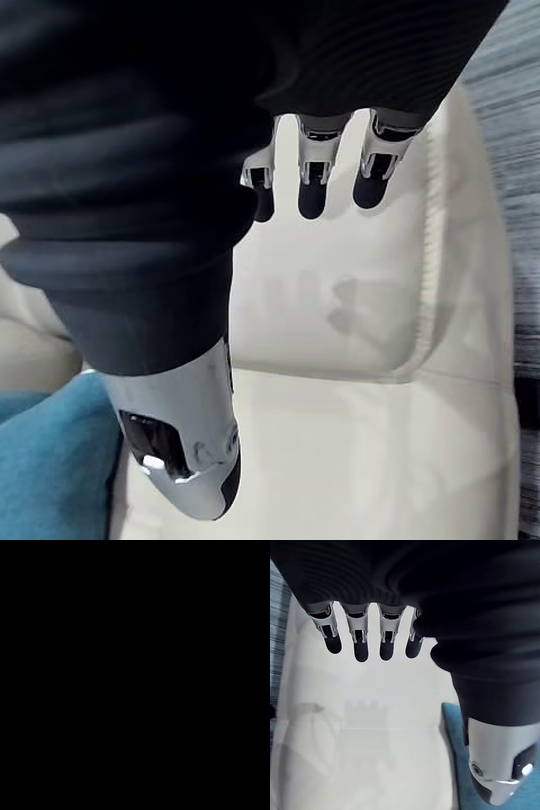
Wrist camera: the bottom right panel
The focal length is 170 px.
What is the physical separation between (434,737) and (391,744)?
142mm

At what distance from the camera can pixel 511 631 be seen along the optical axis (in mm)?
49

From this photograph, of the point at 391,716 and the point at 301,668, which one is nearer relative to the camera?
the point at 301,668

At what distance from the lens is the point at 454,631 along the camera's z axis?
2.28 inches

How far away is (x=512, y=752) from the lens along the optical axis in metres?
0.06

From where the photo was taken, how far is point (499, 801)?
3.10 inches

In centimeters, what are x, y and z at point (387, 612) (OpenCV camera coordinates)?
(-1.3, -4.5, 12.3)

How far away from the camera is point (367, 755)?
285mm

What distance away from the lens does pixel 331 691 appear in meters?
0.26

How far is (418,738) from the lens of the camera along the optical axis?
0.38 metres

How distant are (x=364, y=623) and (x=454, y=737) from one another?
0.38m

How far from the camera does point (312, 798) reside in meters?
0.22

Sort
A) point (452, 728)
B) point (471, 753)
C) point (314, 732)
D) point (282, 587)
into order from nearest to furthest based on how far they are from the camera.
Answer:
1. point (471, 753)
2. point (314, 732)
3. point (452, 728)
4. point (282, 587)

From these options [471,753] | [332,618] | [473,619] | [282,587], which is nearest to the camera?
[473,619]

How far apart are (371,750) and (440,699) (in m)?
0.24

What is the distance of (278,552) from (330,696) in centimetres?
22.4

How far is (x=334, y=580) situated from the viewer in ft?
0.24

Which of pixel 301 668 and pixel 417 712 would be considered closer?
pixel 301 668

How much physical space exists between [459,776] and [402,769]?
16.6 cm

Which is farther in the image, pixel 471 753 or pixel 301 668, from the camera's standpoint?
pixel 301 668

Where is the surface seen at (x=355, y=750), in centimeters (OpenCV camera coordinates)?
(-8.1, 12.3, 27.1)

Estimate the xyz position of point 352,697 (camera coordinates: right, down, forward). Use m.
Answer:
(-0.089, 0.038, 0.282)
